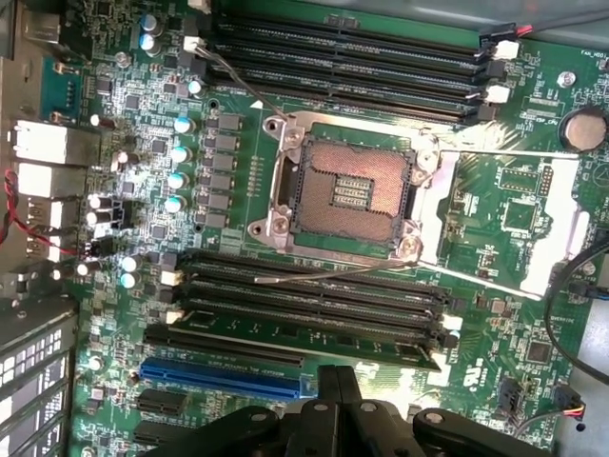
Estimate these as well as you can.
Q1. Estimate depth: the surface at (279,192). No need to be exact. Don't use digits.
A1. two hundred two millimetres

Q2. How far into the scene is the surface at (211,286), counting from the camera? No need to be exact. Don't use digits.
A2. two hundred nine millimetres

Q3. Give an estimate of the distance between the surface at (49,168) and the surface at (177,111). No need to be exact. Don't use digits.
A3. sixty-eight millimetres

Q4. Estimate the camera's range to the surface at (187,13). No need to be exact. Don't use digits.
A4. one hundred ninety-two millimetres

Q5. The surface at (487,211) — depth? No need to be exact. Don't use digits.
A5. two hundred three millimetres

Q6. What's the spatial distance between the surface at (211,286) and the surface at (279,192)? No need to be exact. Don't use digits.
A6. sixty-four millimetres

